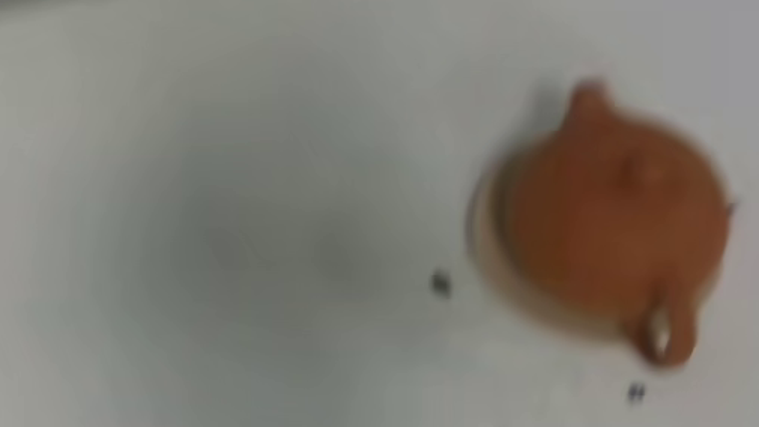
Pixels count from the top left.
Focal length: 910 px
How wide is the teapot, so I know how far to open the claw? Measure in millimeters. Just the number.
93

